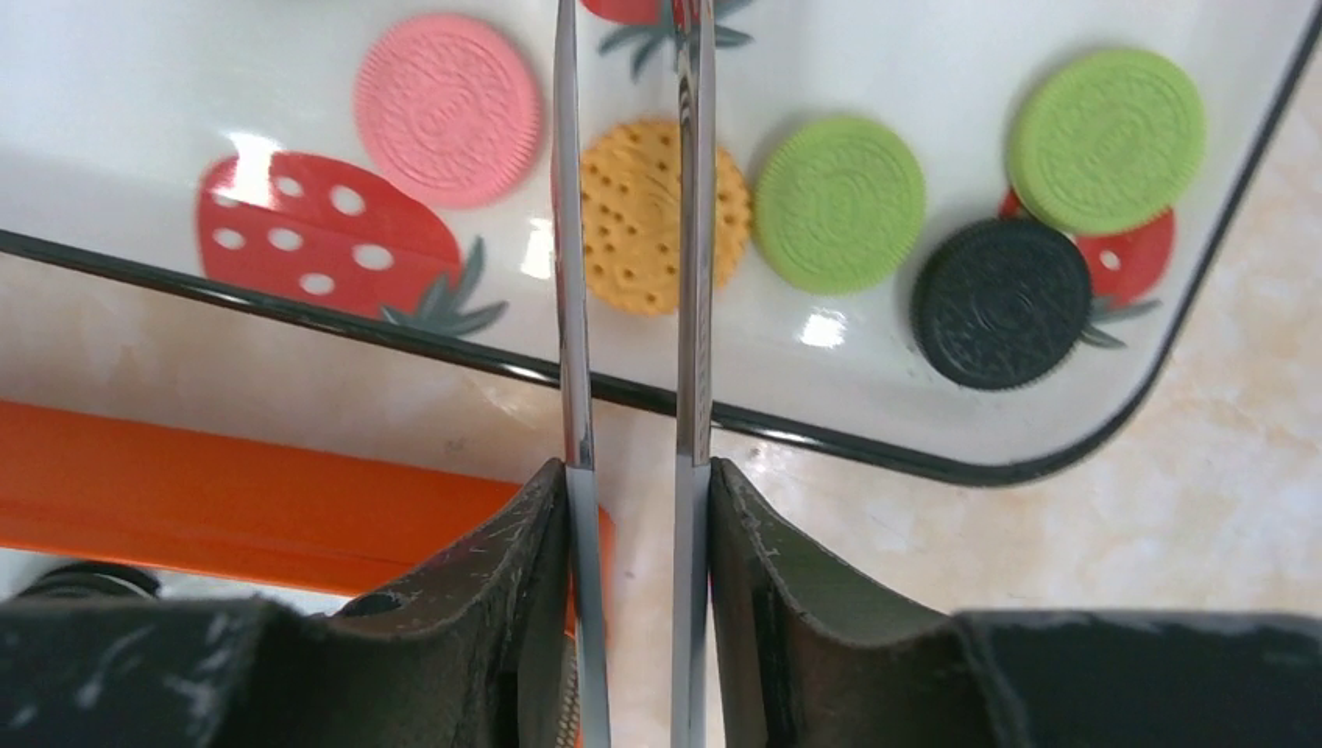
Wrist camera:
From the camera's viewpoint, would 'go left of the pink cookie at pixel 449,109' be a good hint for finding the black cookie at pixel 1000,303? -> No
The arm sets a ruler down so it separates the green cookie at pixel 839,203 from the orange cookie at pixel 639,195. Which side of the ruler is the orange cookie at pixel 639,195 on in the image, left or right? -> Left
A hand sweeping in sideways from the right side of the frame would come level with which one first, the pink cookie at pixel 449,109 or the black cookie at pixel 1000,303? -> The black cookie
